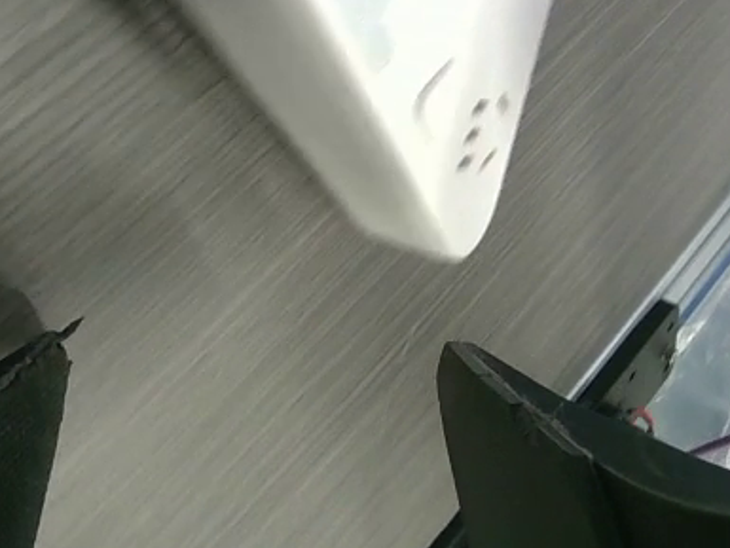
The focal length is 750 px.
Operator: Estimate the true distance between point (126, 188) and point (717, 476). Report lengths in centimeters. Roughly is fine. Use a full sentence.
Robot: The distance of point (126, 188) from point (717, 476) is about 11 centimeters.
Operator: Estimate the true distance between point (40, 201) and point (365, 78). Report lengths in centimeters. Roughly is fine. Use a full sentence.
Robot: The distance of point (40, 201) from point (365, 78) is about 6 centimeters.
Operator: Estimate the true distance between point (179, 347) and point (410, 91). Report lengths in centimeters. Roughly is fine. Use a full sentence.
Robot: The distance of point (179, 347) from point (410, 91) is about 8 centimeters.
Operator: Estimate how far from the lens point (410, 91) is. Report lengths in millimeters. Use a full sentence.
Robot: Relative to the camera, point (410, 91) sits at a depth of 133 millimeters.
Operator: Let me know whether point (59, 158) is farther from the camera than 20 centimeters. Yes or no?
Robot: No.
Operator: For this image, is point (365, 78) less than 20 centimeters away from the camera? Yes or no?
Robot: Yes.
